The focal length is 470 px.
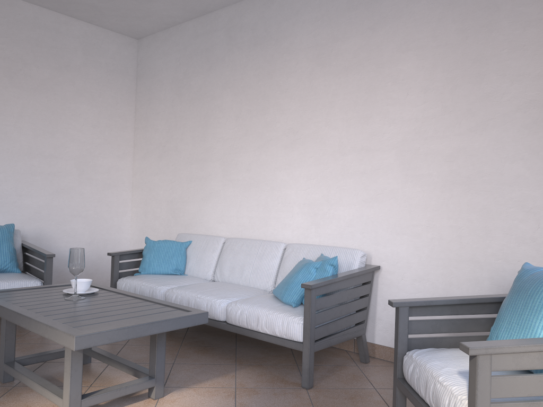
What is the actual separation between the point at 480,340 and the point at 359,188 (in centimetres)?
143

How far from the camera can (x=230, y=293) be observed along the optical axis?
3.34m

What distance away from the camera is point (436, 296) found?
3012 mm

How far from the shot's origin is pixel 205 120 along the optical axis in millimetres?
4549

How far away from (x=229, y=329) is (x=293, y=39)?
236 centimetres

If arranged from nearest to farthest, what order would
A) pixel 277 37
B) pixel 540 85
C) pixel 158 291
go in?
pixel 540 85, pixel 158 291, pixel 277 37

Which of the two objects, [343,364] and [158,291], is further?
[158,291]

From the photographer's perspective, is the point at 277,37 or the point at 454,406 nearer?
the point at 454,406

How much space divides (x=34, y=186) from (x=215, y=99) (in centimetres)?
193

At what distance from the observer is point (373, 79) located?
11.0 feet

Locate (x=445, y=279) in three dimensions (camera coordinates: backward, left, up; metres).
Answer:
(-2.98, -1.10, -0.48)

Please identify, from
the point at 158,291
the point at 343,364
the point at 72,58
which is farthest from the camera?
the point at 72,58

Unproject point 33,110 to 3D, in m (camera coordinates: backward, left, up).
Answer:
(-4.51, 2.28, 0.89)

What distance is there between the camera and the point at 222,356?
3193 millimetres

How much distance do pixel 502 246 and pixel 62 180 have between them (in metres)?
4.01

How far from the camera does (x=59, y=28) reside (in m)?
4.69

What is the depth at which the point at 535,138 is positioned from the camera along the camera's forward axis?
267 cm

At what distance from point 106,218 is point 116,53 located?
181cm

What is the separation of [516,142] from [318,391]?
1829mm

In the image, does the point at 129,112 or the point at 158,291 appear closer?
the point at 158,291

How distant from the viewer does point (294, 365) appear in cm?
307

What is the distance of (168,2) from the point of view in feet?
14.3

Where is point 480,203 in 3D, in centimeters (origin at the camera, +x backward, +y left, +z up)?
(-286, -127, 0)
